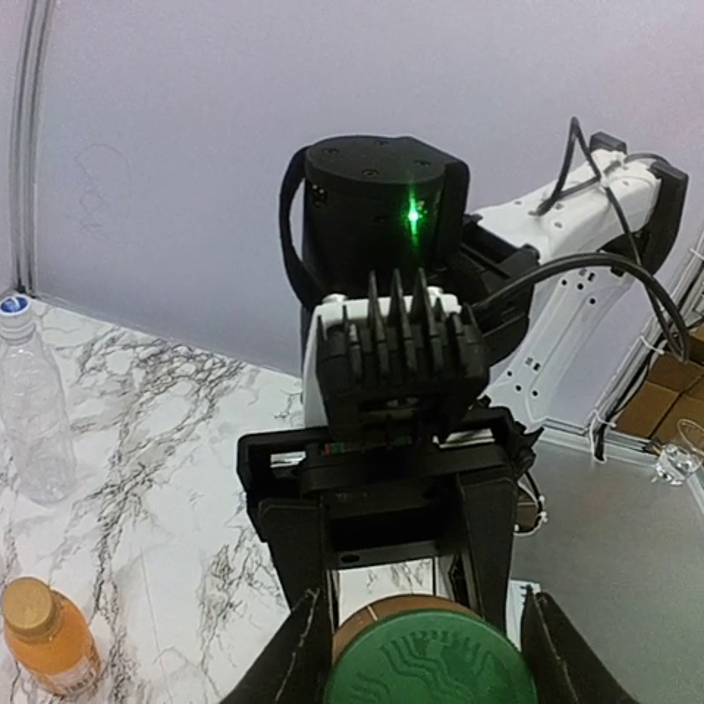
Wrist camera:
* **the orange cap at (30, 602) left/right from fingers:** left: 0.25 metres
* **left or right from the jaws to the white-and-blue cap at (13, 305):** left
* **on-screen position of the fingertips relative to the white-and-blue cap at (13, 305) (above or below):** below
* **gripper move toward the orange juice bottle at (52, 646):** left: 0.24 metres; down: 0.17 metres; forward: 0.06 metres
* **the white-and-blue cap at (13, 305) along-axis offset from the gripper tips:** 0.22 metres
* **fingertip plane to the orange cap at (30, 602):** 0.07 metres
